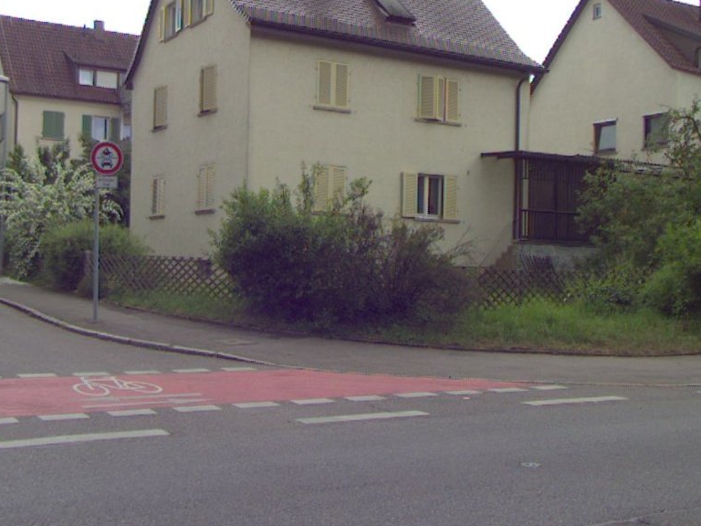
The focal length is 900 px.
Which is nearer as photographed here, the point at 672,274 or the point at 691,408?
the point at 691,408

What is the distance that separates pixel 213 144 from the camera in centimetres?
2587

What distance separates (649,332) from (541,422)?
8.08 meters

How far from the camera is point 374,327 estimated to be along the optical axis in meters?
15.1

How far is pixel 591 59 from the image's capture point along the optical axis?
127ft

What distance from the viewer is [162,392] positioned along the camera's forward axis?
373 inches

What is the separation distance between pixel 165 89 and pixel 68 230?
8.93m

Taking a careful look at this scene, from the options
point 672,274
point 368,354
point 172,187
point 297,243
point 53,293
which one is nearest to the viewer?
point 368,354

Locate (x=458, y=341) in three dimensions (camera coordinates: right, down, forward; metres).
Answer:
(1.68, 1.20, 14.90)

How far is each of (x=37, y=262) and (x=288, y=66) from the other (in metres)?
8.81

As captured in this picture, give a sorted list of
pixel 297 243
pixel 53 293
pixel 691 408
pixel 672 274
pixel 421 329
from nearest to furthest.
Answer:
1. pixel 691 408
2. pixel 421 329
3. pixel 297 243
4. pixel 672 274
5. pixel 53 293

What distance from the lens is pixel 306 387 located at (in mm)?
10335

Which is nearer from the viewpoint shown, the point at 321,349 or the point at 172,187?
the point at 321,349

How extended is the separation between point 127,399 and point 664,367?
8024 mm

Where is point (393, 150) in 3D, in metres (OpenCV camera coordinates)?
(1.23, -3.25, 27.28)

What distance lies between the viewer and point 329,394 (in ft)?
32.2

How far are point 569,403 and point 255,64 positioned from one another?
16.9m

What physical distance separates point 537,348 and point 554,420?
5.95 m

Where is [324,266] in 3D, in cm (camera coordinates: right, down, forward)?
(-47, 5, 1521)

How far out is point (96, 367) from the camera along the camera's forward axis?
10784mm

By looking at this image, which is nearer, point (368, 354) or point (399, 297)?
point (368, 354)

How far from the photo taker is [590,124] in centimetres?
3876

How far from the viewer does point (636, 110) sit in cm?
3688
